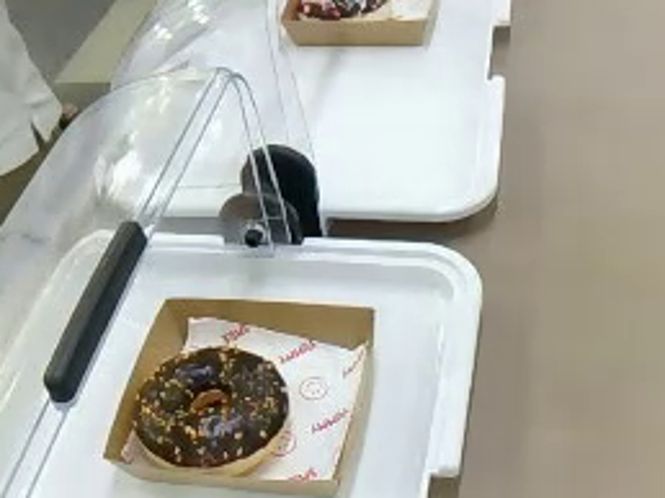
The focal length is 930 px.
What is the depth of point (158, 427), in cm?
53.5
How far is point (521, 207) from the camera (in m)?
0.68
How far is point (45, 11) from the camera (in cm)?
292.3
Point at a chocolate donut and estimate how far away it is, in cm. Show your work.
Position in the image: (212, 414)
Opposite edges: (137, 411), (287, 411)
Size in the image = 287 - 137 = 150 px
Real size ~ 8.9 cm
Distance from the camera = focal length * real size / size in the image = 930 * 8.9 / 150 = 55.2 cm
